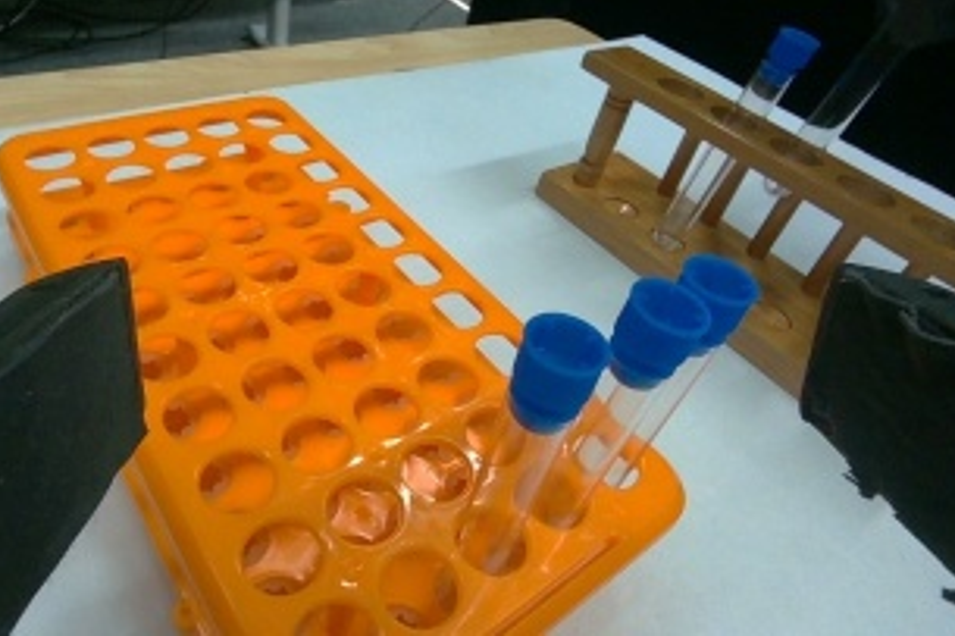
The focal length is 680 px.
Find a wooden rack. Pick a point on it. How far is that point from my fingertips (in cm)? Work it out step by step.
Where the fingertips would meet: pixel (465, 306), depth ~ 11.4 cm
Wooden rack: pixel (602, 189), depth ~ 37.3 cm
Ahead = object depth - fingertip depth = 37.3 - 11.4 = 25.9 cm
Right of the fingertips ~ 9.7 cm
Down from the fingertips ~ -4.7 cm
Distance = sqrt(ahead**2 + right**2 + down**2) = sqrt(25.9**2 + 9.7**2 + (-4.7)**2) = 28.1 cm
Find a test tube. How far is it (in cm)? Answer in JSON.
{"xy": [562, 361], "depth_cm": 12.3}
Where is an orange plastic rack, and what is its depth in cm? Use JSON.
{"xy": [330, 343], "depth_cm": 20.8}
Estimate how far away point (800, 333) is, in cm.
30.4
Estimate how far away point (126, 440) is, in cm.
8.2
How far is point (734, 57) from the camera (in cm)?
113.6
